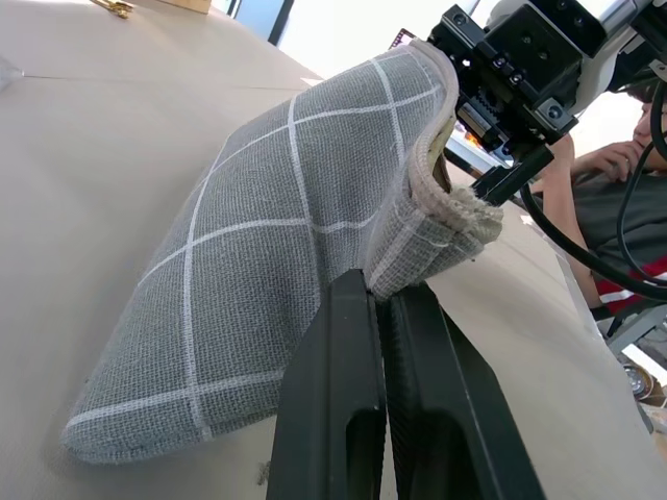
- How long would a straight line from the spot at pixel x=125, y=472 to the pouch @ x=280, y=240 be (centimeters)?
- 6.1 cm
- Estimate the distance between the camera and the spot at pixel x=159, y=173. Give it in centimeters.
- 19.4 cm
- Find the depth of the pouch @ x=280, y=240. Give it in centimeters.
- 10.4 cm
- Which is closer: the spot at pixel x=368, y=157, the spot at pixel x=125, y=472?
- The spot at pixel x=125, y=472
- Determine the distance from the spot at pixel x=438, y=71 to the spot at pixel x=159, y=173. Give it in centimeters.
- 13.2 cm
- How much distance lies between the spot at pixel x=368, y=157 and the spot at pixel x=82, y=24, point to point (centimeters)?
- 30.1 cm
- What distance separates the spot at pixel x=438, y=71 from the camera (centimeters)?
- 14.0 cm
